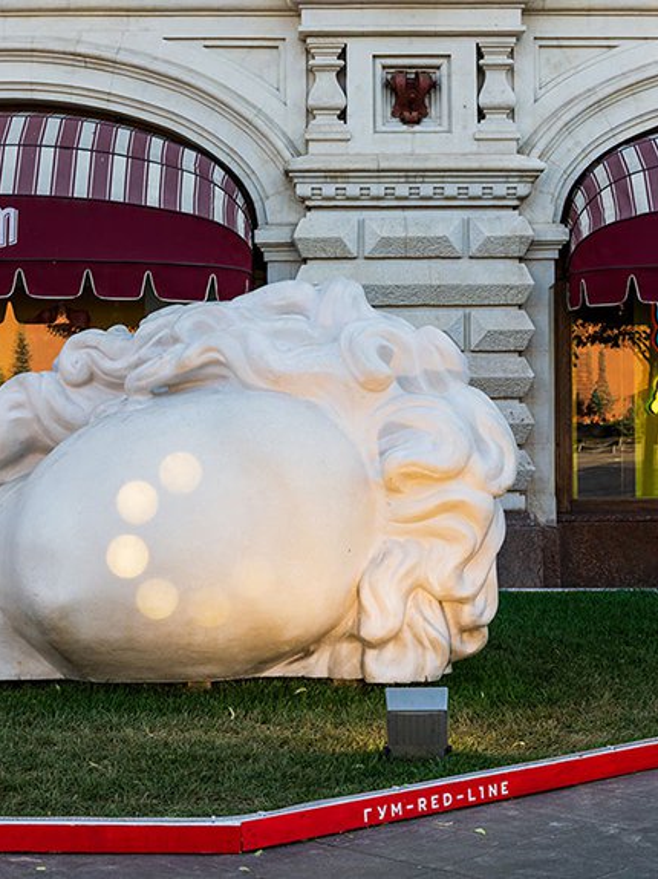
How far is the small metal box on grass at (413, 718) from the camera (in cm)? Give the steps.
Endpoints: (417, 685), (417, 759)
True span: about 29.4 cm
Span in pixels = 759 - 685 = 74 px
Focal length: about 1430 px
Depth = focal length * true span / span in pixels = 1430 * 29.4 / 74 = 568.1 cm
